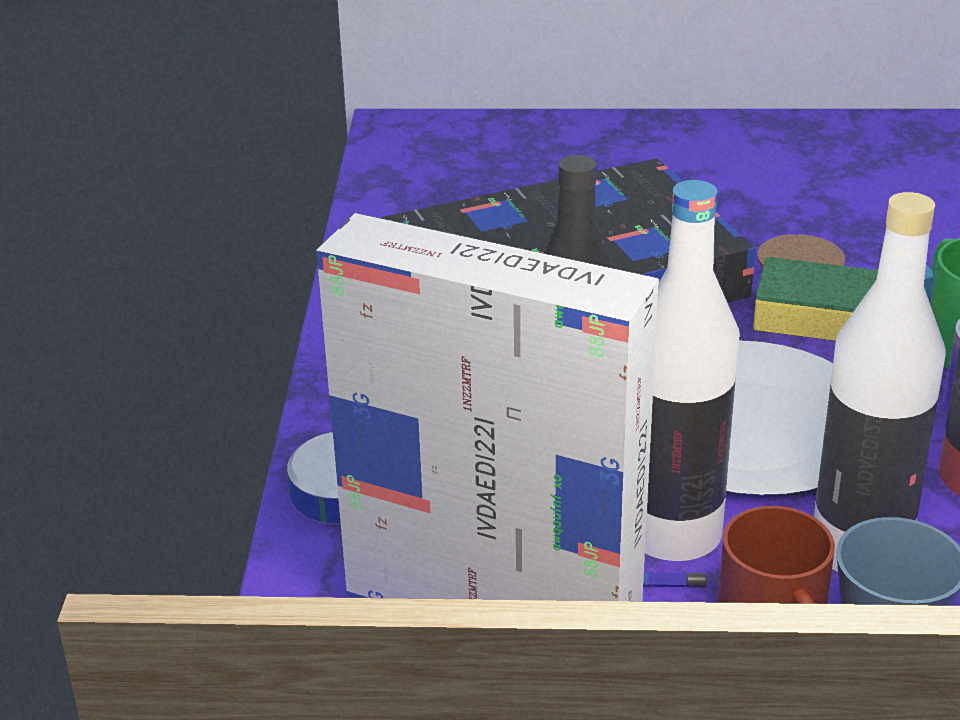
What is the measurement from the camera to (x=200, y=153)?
3289mm

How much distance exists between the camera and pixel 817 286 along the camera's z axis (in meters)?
1.490

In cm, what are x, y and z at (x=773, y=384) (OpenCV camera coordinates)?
(25.8, 2.2, 142.4)

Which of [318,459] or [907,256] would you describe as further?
[318,459]

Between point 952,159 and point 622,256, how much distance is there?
482 millimetres

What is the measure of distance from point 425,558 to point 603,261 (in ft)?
1.031

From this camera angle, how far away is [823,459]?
3.950 ft

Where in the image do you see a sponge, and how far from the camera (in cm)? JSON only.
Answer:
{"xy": [808, 297], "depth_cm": 147.5}

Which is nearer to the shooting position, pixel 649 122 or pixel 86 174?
pixel 649 122

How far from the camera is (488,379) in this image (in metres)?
1.035

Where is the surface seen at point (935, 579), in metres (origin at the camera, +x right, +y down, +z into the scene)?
(0.325, 0.157, 1.157)

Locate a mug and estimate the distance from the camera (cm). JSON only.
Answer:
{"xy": [946, 291], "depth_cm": 141.7}

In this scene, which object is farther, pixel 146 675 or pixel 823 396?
pixel 823 396

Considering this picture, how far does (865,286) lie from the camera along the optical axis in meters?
1.489

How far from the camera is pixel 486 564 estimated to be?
1126mm

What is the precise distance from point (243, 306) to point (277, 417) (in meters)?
0.338

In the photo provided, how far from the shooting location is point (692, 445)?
3.873 ft

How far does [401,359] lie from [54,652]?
1.239 m

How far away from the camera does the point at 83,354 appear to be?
2696 millimetres
